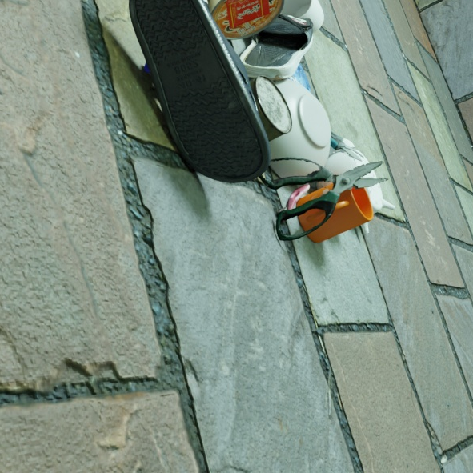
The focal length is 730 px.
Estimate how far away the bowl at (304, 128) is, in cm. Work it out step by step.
Edges: (292, 78), (288, 176)
True span ~ 15.6 cm
Span in pixels = sqrt((292 - 288)**2 + (176 - 78)**2) = 98 px
Depth = focal length * true span / span in pixels = 730 * 15.6 / 98 = 116.2 cm
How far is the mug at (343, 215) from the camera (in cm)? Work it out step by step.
Edges: (299, 224), (368, 195)
True span ~ 11.6 cm
Span in pixels = sqrt((368 - 299)**2 + (224 - 195)**2) = 75 px
Depth = focal length * true span / span in pixels = 730 * 11.6 / 75 = 112.9 cm
